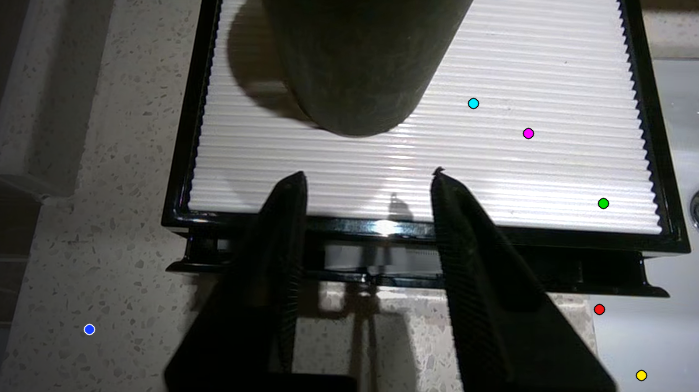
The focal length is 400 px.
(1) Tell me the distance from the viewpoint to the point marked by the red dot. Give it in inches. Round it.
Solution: 15
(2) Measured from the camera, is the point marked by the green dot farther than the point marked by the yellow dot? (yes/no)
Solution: No.
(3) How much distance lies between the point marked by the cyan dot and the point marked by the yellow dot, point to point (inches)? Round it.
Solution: 13
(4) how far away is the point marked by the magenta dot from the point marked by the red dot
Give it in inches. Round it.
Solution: 11
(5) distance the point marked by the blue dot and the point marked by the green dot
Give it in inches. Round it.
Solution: 10
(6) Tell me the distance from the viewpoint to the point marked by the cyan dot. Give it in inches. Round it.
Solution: 7
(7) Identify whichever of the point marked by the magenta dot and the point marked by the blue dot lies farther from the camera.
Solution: point marked by the blue dot
